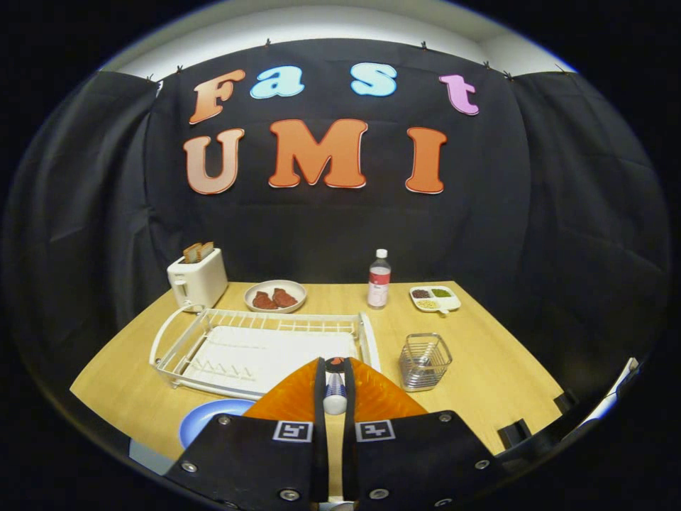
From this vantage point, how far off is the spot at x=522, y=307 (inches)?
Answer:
31.5
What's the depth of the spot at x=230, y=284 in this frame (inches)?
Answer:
30.8
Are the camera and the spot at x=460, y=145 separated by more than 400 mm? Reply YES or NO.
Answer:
YES
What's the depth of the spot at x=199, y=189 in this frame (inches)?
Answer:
30.4
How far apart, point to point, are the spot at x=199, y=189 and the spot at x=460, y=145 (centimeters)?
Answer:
104.0
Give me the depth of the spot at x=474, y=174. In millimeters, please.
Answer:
758
